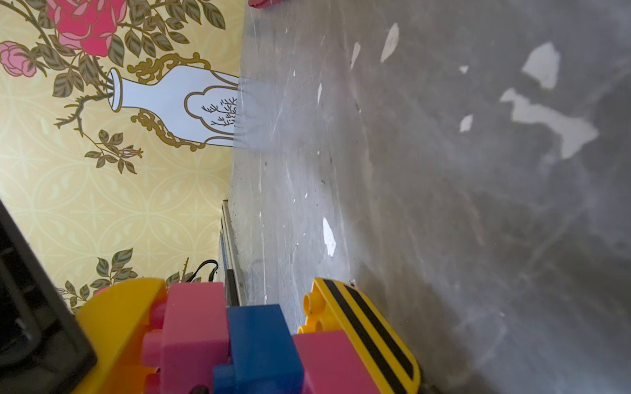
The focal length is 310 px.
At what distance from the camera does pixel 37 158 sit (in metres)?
0.54

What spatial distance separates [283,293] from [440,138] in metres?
0.17

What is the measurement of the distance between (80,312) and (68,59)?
57.4 cm

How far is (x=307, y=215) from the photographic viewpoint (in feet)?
0.58

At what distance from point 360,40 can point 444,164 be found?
71 mm

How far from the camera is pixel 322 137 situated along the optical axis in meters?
0.16

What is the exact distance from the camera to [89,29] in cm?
51.0

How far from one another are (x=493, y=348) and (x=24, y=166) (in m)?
0.73

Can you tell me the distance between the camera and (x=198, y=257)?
0.71m

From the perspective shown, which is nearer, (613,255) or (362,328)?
(613,255)

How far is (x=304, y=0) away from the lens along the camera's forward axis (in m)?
0.21

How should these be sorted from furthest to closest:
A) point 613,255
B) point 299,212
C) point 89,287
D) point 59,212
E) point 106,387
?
point 89,287, point 59,212, point 299,212, point 106,387, point 613,255

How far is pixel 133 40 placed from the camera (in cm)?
53.1

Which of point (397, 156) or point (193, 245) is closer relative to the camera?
point (397, 156)

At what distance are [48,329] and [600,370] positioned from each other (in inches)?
5.01

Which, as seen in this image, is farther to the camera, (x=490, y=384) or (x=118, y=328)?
(x=118, y=328)

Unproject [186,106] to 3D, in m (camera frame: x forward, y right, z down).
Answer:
(0.581, -0.233, -0.151)

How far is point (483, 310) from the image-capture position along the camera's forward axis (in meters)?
0.07

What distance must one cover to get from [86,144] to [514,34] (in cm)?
66.6

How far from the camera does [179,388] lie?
86 millimetres

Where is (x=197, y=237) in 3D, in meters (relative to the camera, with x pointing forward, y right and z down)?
(0.685, -0.260, 0.085)

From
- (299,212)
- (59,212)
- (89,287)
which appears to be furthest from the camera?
(89,287)

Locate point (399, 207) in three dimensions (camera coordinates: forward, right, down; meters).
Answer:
(0.095, 0.025, 0.003)
